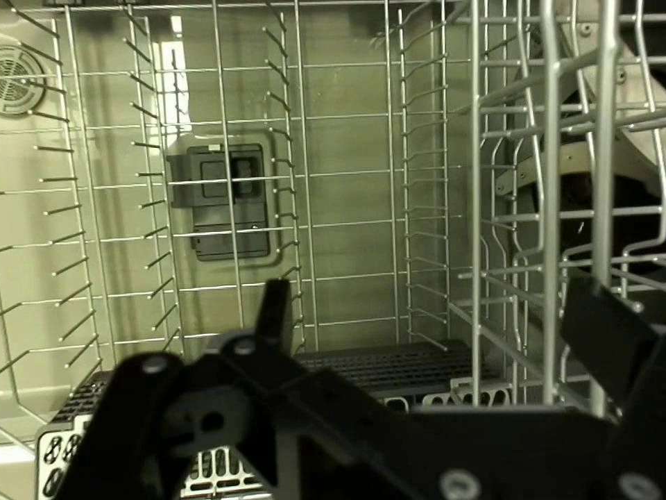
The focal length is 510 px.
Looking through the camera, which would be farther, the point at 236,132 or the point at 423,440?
the point at 236,132

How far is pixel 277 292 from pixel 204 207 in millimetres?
533

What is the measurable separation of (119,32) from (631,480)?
0.69 meters

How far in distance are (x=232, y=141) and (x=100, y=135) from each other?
0.525ft

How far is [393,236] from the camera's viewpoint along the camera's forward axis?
0.66 m

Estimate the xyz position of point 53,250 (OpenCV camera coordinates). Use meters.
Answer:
(-0.354, 0.000, 0.648)

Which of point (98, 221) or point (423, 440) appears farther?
point (98, 221)

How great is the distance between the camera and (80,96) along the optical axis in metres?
0.60

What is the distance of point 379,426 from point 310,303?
605 millimetres

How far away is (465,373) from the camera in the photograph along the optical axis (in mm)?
545

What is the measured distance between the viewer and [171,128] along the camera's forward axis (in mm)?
637

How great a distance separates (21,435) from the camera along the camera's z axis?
676 millimetres

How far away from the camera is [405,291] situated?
2.282 feet

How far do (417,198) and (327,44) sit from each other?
0.23 m

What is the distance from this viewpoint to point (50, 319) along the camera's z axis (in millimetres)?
661

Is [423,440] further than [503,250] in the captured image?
No

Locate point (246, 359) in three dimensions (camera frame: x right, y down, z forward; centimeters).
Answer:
(-1.9, 2.4, 11.1)

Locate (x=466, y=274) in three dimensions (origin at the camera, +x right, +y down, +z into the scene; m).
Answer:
(0.180, 0.033, 0.683)

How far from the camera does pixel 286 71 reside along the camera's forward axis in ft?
2.10

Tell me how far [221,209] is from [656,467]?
61.8 centimetres

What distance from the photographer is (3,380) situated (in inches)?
26.31
